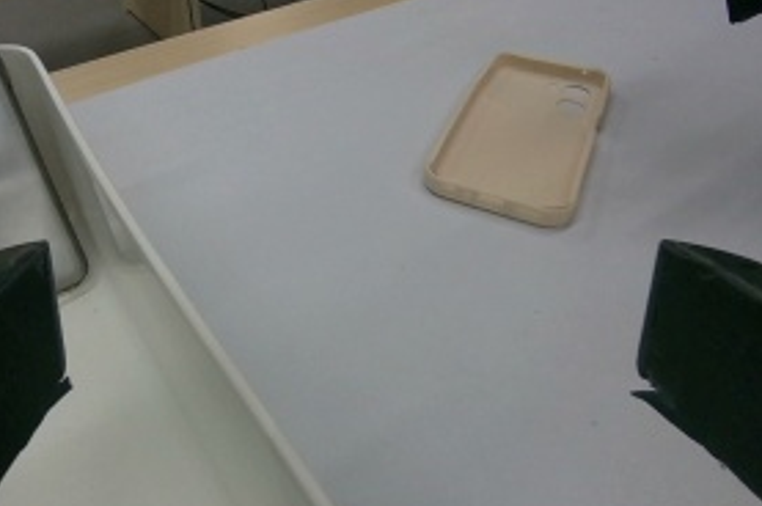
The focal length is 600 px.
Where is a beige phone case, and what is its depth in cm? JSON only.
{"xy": [521, 136], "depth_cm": 37.3}
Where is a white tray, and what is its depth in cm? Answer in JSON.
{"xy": [174, 301], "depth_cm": 15.6}
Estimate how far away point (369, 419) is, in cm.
23.1
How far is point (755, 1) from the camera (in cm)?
27.4
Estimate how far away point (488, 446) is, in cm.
22.1
